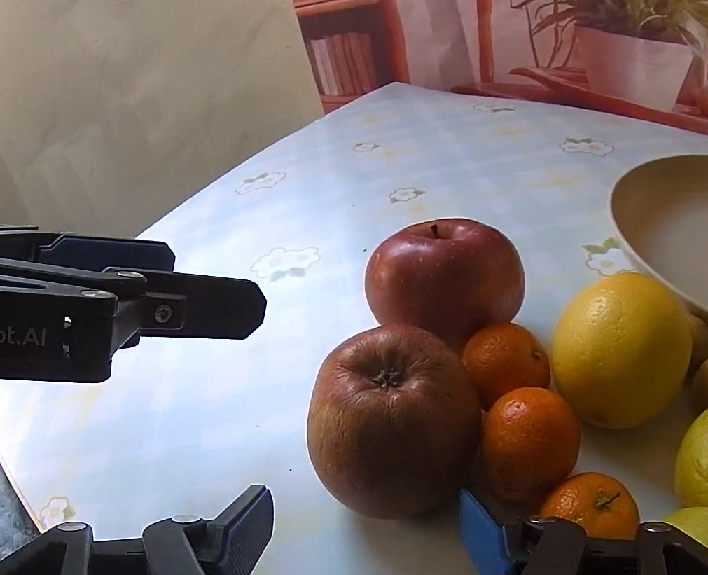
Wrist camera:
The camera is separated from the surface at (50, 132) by 89 cm.
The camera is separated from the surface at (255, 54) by 96 cm.
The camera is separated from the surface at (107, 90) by 89 cm.
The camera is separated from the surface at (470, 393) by 17 cm.
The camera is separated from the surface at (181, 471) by 22 cm.
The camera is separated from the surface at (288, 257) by 34 cm.
